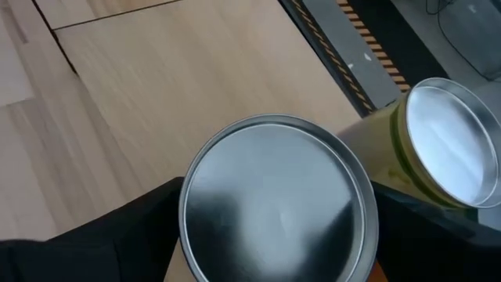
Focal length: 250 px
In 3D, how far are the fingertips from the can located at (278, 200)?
0.023 m.
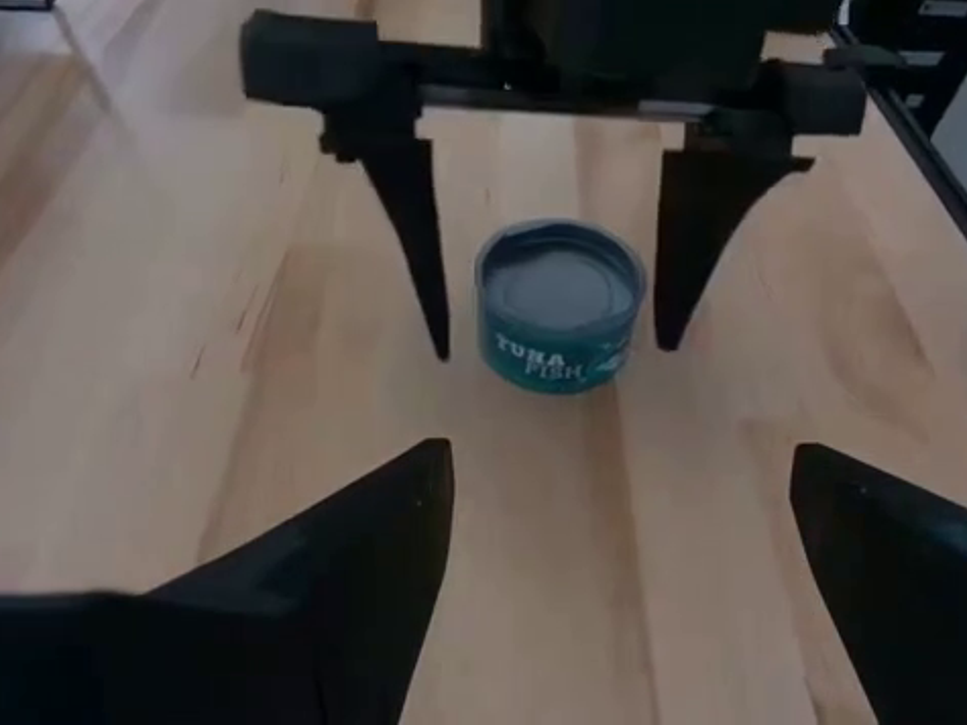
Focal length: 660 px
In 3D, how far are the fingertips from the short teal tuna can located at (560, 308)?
0.140 m.
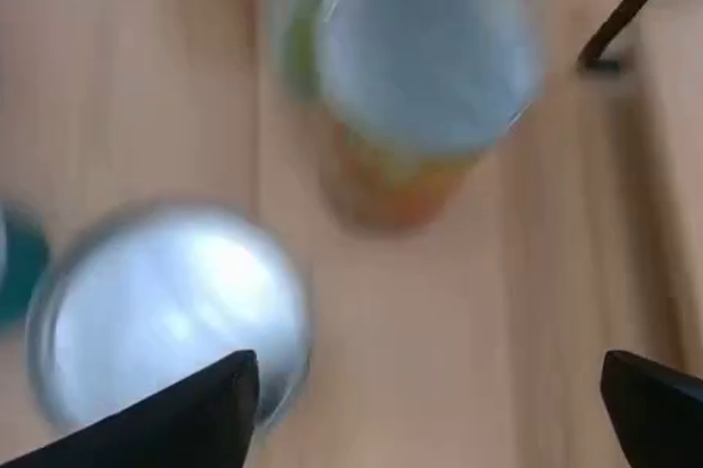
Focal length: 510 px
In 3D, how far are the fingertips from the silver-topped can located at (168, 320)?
0.066 m.
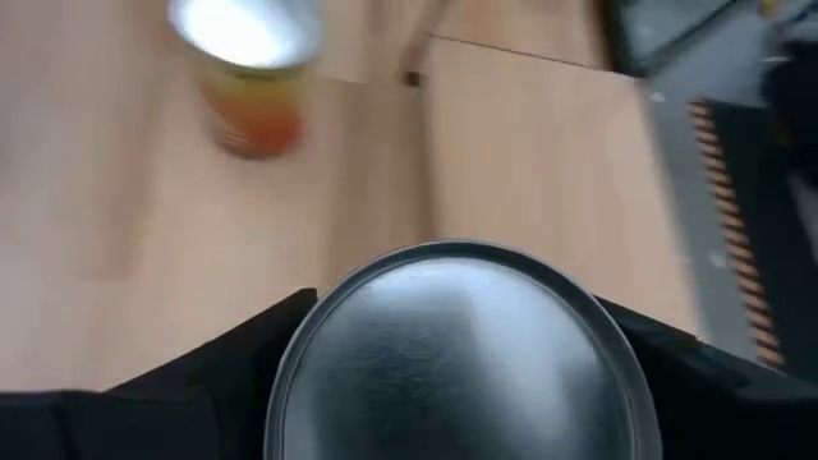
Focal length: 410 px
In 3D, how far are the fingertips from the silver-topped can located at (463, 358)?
0.031 m.
